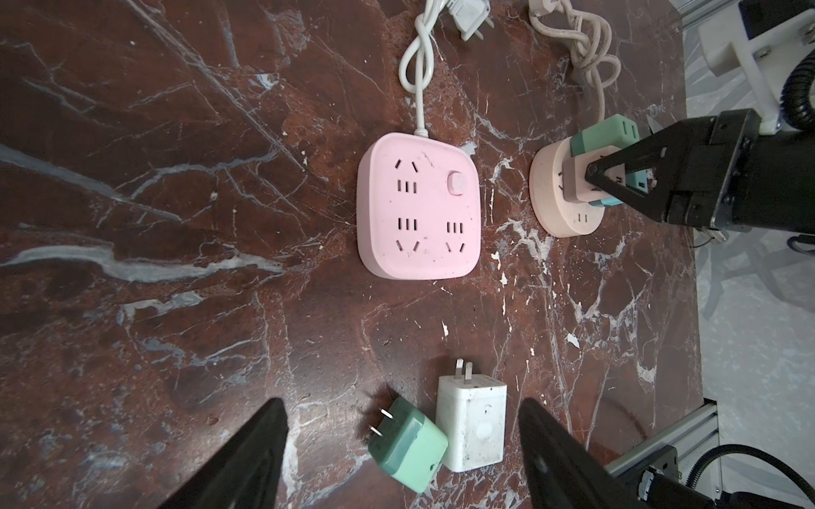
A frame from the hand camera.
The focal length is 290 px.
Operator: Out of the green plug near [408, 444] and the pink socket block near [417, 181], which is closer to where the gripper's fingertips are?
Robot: green plug
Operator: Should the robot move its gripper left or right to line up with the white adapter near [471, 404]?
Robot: right
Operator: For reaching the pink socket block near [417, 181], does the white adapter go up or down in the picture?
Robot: up
